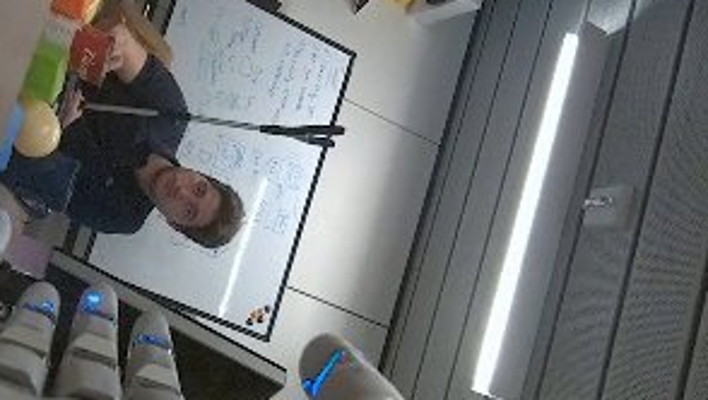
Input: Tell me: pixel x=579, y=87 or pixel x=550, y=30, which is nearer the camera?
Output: pixel x=579, y=87
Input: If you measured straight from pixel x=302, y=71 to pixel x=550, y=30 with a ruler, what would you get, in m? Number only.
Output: 0.99
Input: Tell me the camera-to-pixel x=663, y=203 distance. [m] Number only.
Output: 1.80
